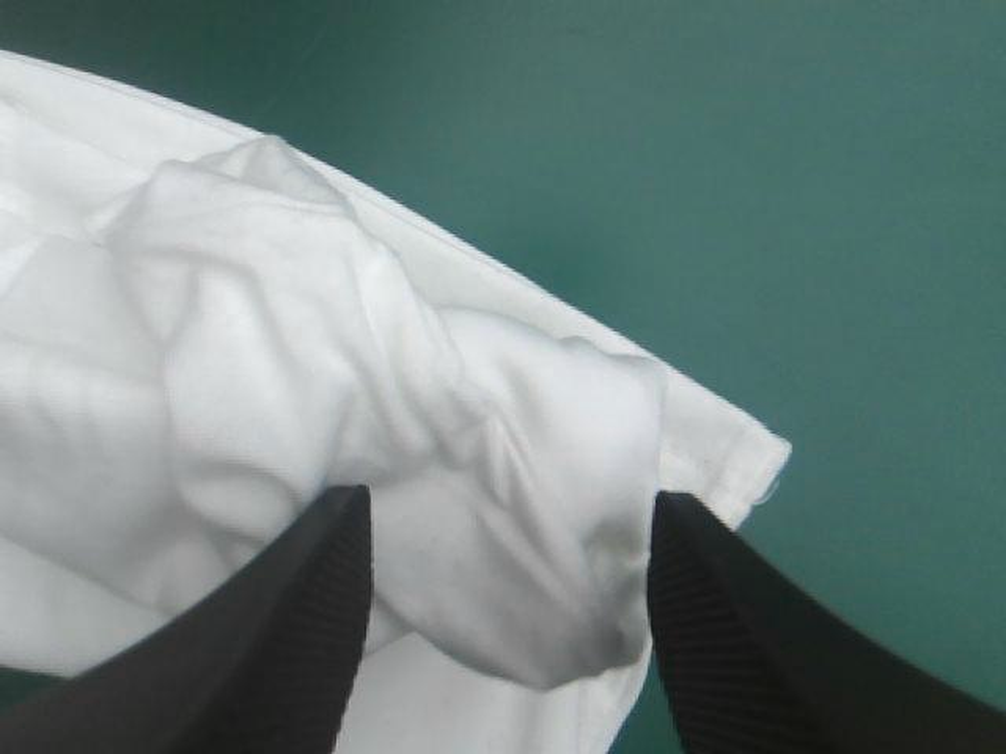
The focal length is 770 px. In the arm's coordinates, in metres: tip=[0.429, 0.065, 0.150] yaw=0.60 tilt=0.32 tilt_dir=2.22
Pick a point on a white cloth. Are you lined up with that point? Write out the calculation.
White cloth: pixel (239, 333)
Where the gripper would land: (510, 544)
Error right in the image ≈ -0.038 m
Error up in the image ≈ 0.032 m
Image right, in the arm's axes = (cos(yaw), sin(yaw)) = (cos(0.60), sin(0.60)) = (0.825, 0.565)
Image up, in the arm's axes = (-sin(yaw), cos(yaw)) = (-0.565, 0.825)
Move = error right · image right + error up · image up = -0.038 · (0.825, 0.565) + 0.032 · (-0.565, 0.825) = (-0.049, 0.005) m
Target = tip + move = (0.429, 0.065) + (-0.049, 0.005) = (0.380, 0.070) m
Length of the move = √((-0.049)² + 0.005²) = 0.049 m
Lined up (within 0.02 m)? 0.049 ≥ 0.02, so no
